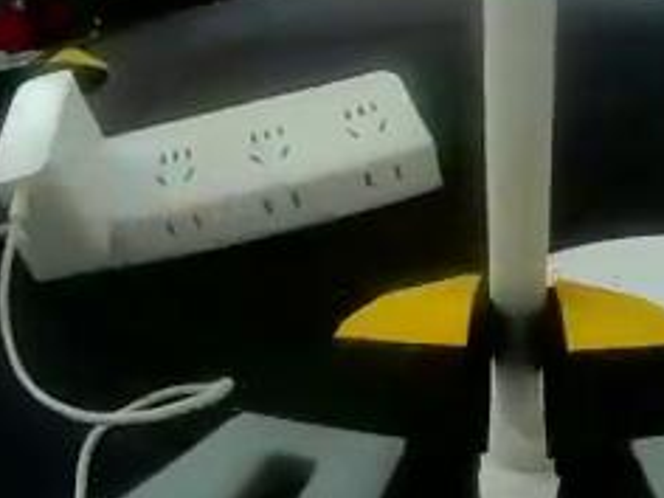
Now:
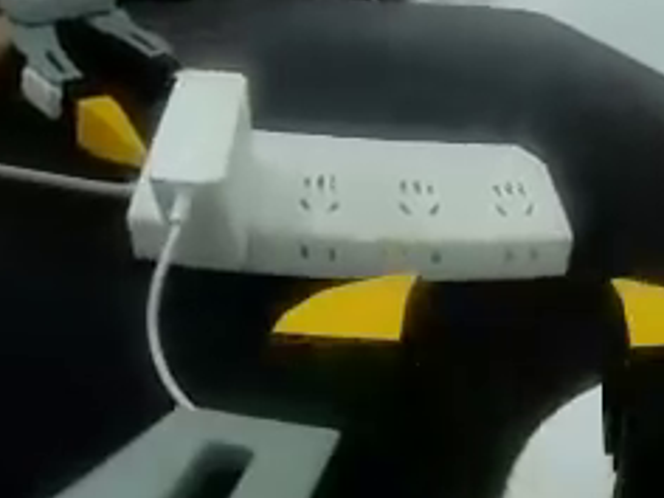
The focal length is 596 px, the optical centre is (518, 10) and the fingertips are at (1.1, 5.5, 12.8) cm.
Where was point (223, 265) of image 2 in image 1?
[96, 263]
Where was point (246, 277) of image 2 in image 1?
[133, 271]
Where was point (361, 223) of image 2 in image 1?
[216, 184]
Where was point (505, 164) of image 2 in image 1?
[356, 90]
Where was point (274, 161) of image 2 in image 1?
[131, 152]
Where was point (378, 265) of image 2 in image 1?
[243, 222]
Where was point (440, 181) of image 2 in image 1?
[289, 123]
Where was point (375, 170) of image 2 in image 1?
[227, 131]
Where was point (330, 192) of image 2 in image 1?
[185, 163]
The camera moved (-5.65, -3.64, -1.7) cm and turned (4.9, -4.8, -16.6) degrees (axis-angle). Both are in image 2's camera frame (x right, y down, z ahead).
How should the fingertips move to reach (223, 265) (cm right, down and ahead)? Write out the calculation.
Match in image 1: (96, 263)
Lens distortion: too large to triangulate
Depth ≈ 20.1 cm
Right of the camera ≈ -11.8 cm
Down from the camera ≈ 10.2 cm
Offset = (right, down, depth) − fingertips = (-11.8, 10.2, 20.1) − (1.1, 5.5, 12.8) = (-12.9, 4.7, 7.3) cm
Would the fingertips close on that exact spot? no
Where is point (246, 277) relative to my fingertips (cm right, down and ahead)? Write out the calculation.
Match in image 1: (133, 271)
Lens distortion: too large to triangulate
Depth ≈ 21.2 cm
Right of the camera ≈ -11.4 cm
Down from the camera ≈ 11.2 cm
Offset = (right, down, depth) − fingertips = (-11.4, 11.2, 21.2) − (1.1, 5.5, 12.8) = (-12.5, 5.7, 8.4) cm
Would the fingertips close on that exact spot? no
